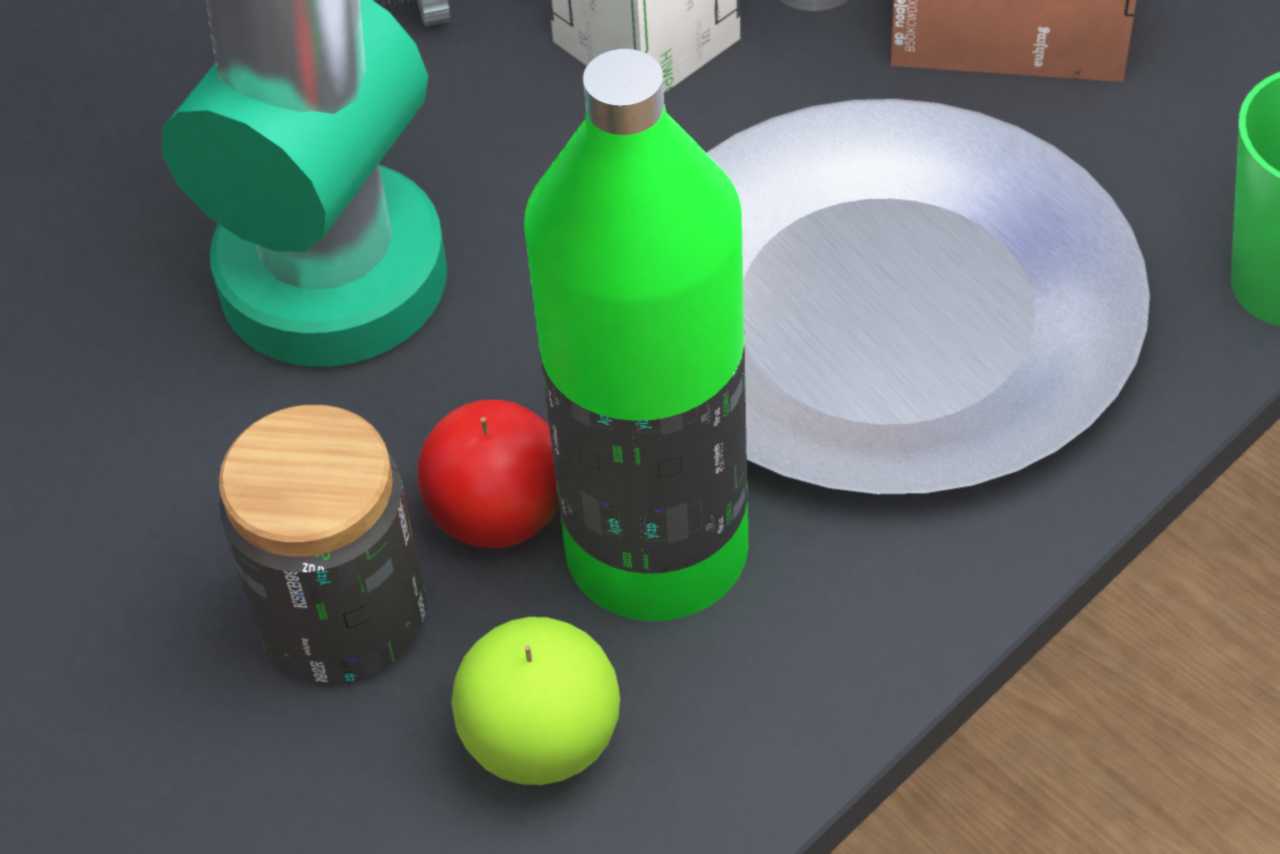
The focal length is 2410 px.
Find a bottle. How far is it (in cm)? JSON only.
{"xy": [642, 350], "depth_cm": 97.2}
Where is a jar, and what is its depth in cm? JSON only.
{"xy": [322, 542], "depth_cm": 103.0}
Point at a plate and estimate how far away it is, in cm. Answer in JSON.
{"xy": [925, 295], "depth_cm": 123.9}
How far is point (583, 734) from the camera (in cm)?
104.1
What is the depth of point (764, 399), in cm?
119.8
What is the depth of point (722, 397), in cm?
102.2
